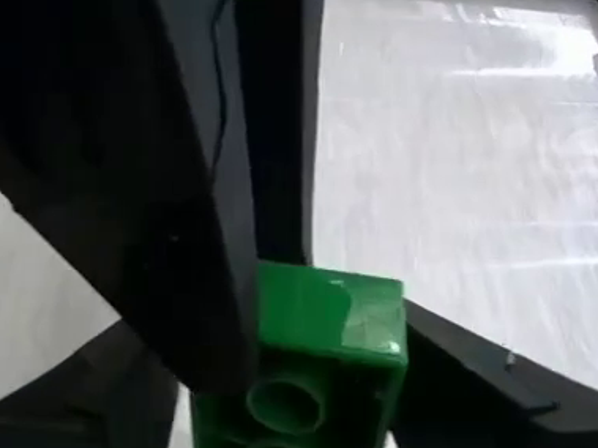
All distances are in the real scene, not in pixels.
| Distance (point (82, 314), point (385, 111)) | 21.7 centimetres |
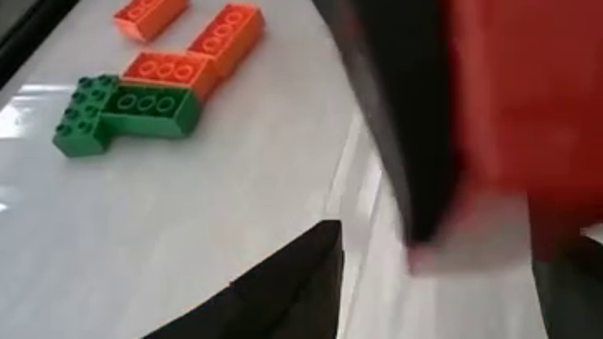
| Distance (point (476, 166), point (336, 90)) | 34.4 centimetres |
